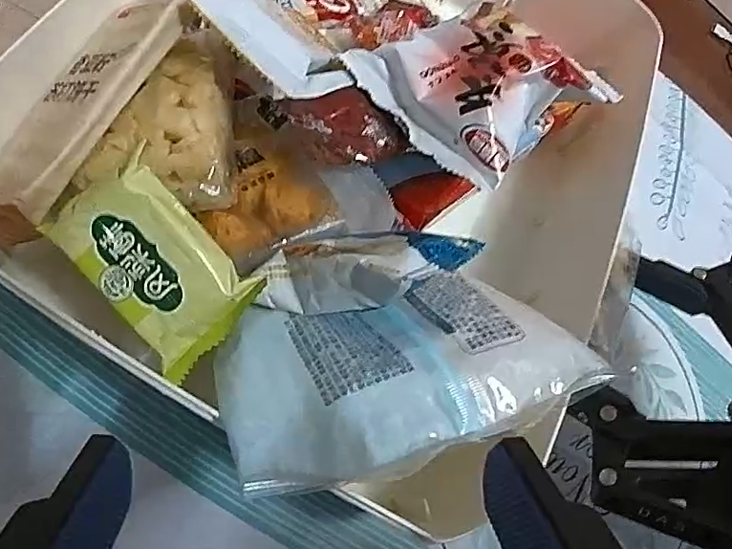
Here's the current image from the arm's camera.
Toward the green packet: must the white plastic bin @ (550, 227) shift left or right in the frame? Return JSON. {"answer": "left"}
Can you confirm whether the green packet is narrower than 9cm? Return JSON. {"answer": true}
If the white plastic bin @ (550, 227) is the reference, is the green packet closer to the camera or farther away? Return JSON. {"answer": "closer"}
